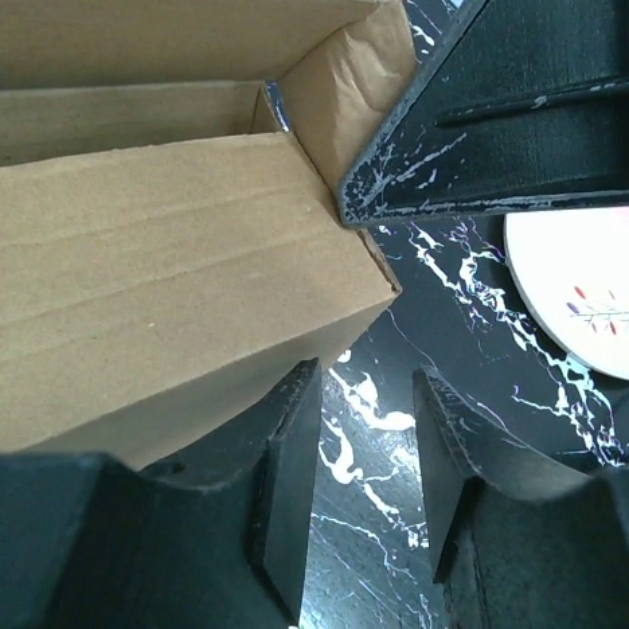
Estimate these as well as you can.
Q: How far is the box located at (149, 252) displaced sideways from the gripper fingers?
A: It comes to 1.9 inches to the left.
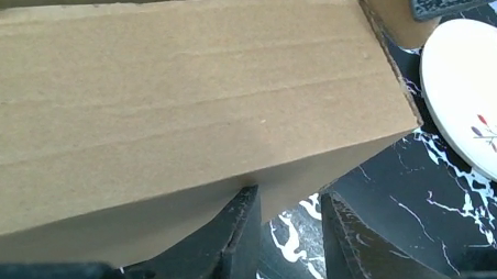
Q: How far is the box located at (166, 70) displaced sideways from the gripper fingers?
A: It comes to 1.4 inches to the left.
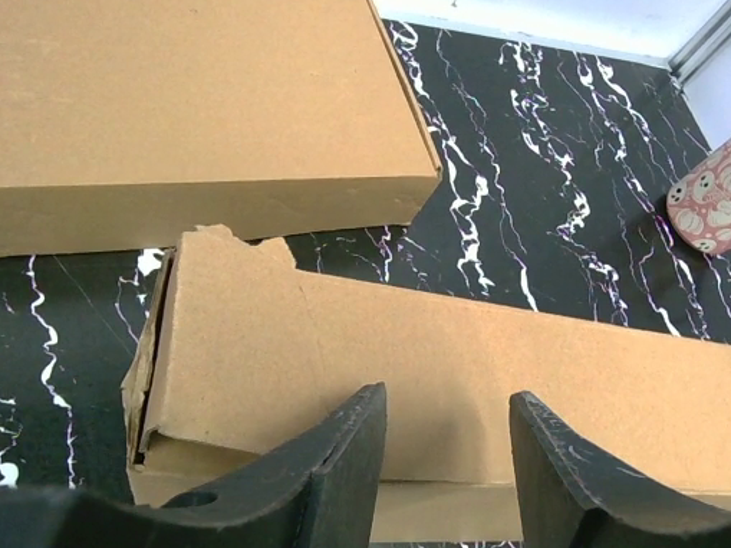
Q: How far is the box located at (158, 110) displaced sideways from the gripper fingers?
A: It comes to 6.2 inches to the left.
